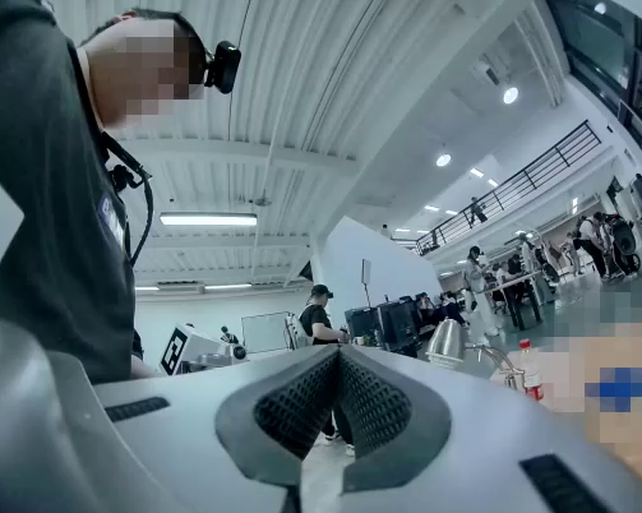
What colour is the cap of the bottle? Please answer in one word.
Red
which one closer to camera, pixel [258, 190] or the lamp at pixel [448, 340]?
The lamp at pixel [448, 340] is closest.
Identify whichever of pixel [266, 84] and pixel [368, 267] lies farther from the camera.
Pixel [368, 267], it's more distant.
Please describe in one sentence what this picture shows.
A wide-angle view past a gripper's dark, textured fingers shows a person with a head-mounted device close by on the left, with other people and equipment in a large, white-walled indoor space with an upper-level railing.
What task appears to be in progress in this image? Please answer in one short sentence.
A person wearing a head-mounted device appears to be working with a gripper near a table, although the exact task is unclear.
